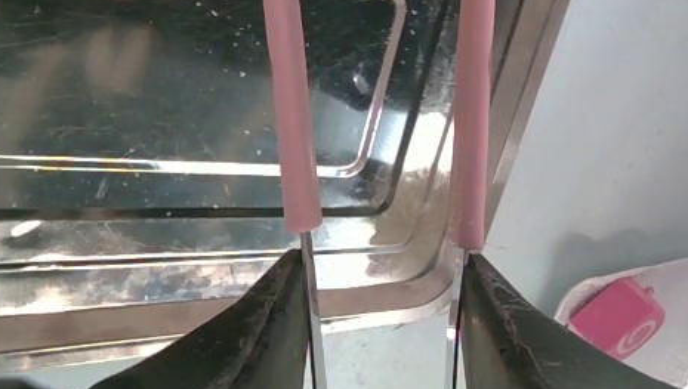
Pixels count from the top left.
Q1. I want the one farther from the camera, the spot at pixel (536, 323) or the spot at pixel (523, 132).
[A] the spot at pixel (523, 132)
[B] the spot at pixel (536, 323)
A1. A

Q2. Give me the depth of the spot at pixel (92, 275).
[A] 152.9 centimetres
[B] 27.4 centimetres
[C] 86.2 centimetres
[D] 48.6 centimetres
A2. B

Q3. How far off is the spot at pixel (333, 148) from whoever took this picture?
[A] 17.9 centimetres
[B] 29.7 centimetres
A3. B

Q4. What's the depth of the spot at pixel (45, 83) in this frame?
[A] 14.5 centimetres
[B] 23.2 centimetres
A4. B

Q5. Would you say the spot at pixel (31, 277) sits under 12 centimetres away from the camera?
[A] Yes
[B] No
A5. B

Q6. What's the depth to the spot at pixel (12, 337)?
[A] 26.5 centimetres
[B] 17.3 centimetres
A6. A

